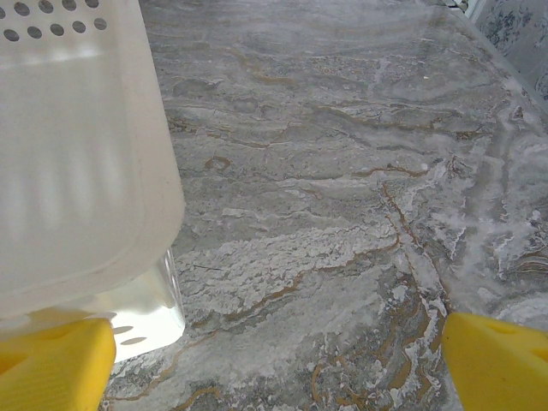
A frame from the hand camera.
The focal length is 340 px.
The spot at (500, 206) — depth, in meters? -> 0.185 m.
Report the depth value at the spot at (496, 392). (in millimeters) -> 73 mm.
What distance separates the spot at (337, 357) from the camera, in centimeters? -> 13.7 cm.
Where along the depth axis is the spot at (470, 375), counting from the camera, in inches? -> 3.2 in.
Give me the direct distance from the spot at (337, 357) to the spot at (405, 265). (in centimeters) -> 5.6 cm.
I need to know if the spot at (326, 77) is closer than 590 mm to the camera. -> Yes.
